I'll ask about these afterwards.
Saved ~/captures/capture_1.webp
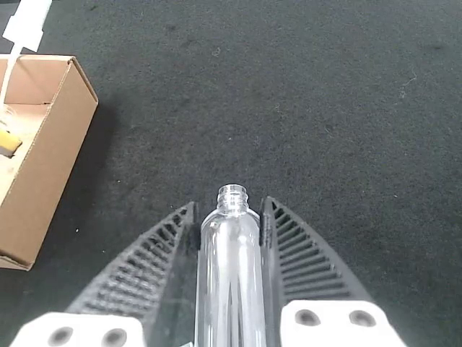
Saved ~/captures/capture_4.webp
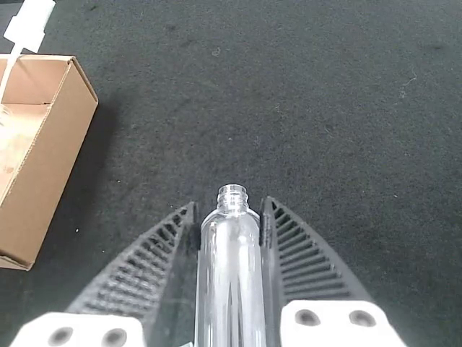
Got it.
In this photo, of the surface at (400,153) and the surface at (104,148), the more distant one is the surface at (104,148).
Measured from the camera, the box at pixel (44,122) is 23 cm away.
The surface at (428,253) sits 20 cm from the camera.
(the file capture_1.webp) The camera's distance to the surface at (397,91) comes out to 27 cm.
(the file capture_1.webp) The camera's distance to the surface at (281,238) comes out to 11 cm.
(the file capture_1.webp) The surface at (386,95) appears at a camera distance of 27 cm.
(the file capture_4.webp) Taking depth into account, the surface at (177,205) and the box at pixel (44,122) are 11 cm apart.
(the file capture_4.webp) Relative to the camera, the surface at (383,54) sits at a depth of 30 cm.
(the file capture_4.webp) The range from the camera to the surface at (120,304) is 9 cm.
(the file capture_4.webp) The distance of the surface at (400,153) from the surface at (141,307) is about 22 cm.
